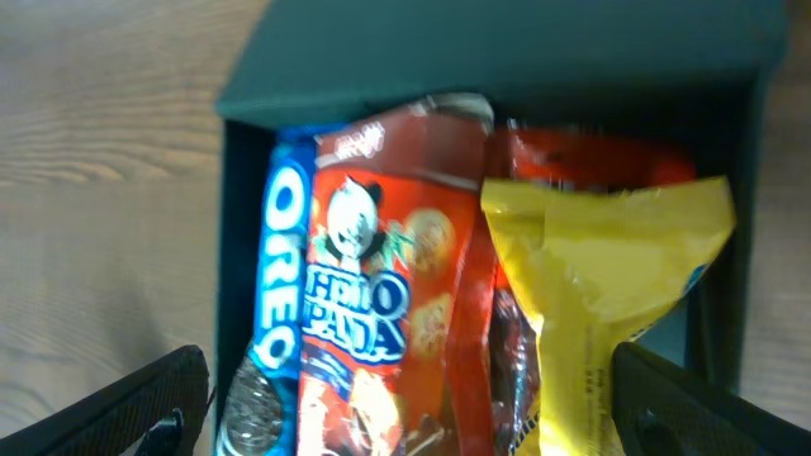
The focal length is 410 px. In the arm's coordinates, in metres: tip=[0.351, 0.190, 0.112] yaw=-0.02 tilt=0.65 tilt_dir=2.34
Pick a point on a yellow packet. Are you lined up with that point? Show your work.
Yellow packet: at (606, 255)
Where the gripper would land if lowered vertically: (462, 338)
Gap right in the picture ≈ 0.041 m
Gap up in the picture ≈ 0.028 m
Picture right, in the arm's axes = (cos(yaw), sin(yaw)) = (cos(-0.02), sin(-0.02)) = (1.000, -0.020)
Picture up, in the arm's axes = (-sin(yaw), cos(yaw)) = (0.020, 1.000)
Move = gap right · picture right + gap up · picture up = 0.041 · (1.000, -0.020) + 0.028 · (0.020, 1.000) = (0.042, 0.027) m
New position = tip + move = (0.351, 0.190) + (0.042, 0.027) = (0.393, 0.217) m
Length of the move = √(0.042² + 0.027²) = 0.050 m
Lined up (within 0.02 m)? 0.050 ≥ 0.02, so no
